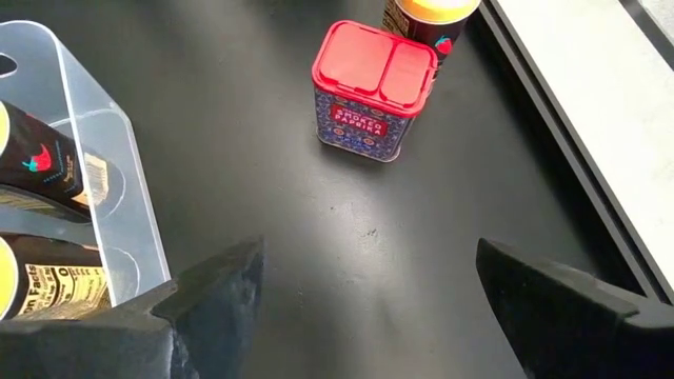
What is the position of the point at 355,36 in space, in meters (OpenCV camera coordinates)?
(0.008, -0.090, 0.196)

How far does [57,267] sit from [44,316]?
0.022m

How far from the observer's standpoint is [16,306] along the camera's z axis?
0.135 m

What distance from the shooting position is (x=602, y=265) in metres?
0.250

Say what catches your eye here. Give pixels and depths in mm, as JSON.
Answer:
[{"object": "red-topped jar", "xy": [371, 94], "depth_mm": 188}]

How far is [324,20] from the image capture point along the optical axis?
0.297 meters

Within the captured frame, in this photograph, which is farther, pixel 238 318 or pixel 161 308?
pixel 238 318

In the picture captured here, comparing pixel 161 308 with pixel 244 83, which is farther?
pixel 244 83

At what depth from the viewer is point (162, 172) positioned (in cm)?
25.6

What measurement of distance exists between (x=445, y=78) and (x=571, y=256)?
170mm

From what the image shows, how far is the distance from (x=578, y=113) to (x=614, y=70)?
0.063 metres

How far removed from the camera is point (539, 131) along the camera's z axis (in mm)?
274

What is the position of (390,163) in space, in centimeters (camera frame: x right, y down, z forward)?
(3.8, -2.2, 26.6)

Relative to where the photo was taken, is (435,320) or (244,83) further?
(244,83)

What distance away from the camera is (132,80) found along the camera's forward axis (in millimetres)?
274

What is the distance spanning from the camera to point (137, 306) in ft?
0.204

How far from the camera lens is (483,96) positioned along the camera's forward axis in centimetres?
28.5

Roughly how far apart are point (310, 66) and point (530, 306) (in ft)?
0.827
